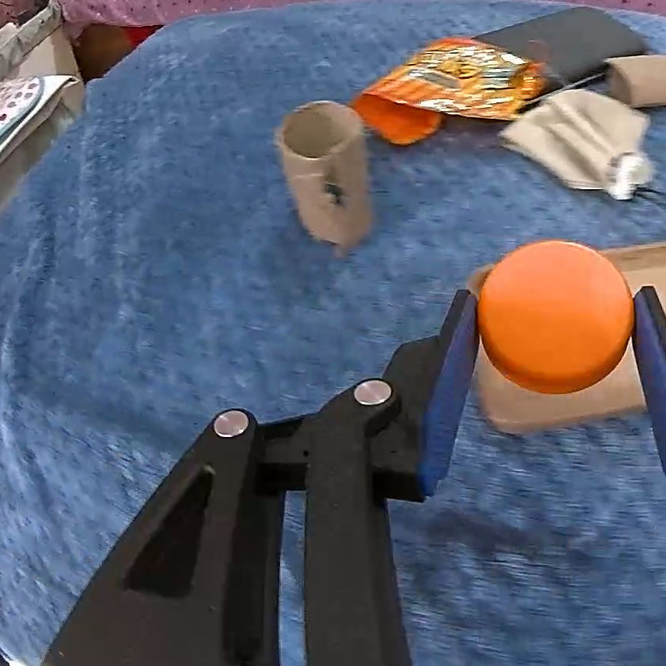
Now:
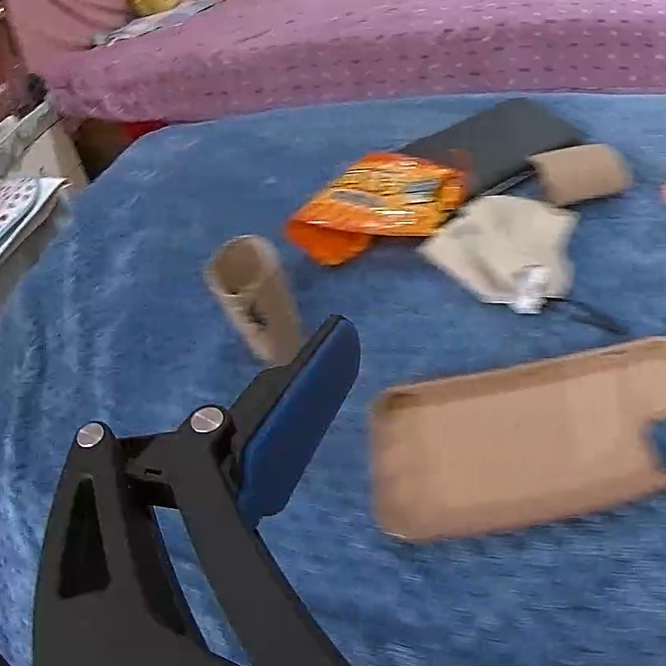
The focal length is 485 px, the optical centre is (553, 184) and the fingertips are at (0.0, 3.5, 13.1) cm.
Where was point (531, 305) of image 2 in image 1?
[624, 191]
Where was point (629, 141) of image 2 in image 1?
out of view
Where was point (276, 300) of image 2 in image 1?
[355, 169]
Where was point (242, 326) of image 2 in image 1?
[309, 201]
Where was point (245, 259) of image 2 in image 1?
[325, 122]
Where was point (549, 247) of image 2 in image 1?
[634, 141]
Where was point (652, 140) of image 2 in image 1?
out of view
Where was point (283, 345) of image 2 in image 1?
[356, 223]
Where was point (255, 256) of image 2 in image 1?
[335, 120]
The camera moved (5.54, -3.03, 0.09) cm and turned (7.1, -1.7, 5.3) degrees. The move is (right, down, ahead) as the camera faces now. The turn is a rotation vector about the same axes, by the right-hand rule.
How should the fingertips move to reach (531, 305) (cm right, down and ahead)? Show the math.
In image 1: (624, 191)
Lens distortion: small
With the camera's turn undone = (624, 191) rotated by (-7.1, 1.7, -5.3) degrees = (643, 244)
Disparity in x = 643 − 531 = 112 px
Pixels from centre = 643 − 553 = 90 px
Depth = (focal length × move right − pixels from centre × move ahead) / disparity = (485 × 5.54 − 90 × 0.09) / 112 = (2686.9 − 8.1) / 112 = 2678.8 / 112 = 23.9 cm
Right of the camera = (x − centre x) × depth / focal length = (531 − 553) × 23.9 / 485 = -1.1 cm
Down from the camera = (y − centre y) × depth / focal length = (305 − 184) × 23.9 / 485 = 6.0 cm
Offset = (right, down, depth) − fingertips = (-1.1, 6.0, 23.9) − (0.0, 3.5, 13.1) = (-1.1, 2.5, 10.8) cm
Between the fingers? no
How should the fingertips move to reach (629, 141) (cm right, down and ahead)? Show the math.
In image 1: out of view, so can't triangulate
Estimated depth ≈ 38.0 cm
Right of the camera = (x − centre x) × depth / focal length = (629 − 553) × 38.0 / 485 = 6.0 cm
Down from the camera = (y − centre y) × depth / focal length = (141 − 184) × 38.0 / 485 = -3.4 cm
Offset = (right, down, depth) − fingertips = (6.0, -3.4, 38.0) − (0.0, 3.5, 13.1) = (6.0, -6.9, 24.9) cm
Between the fingers? no
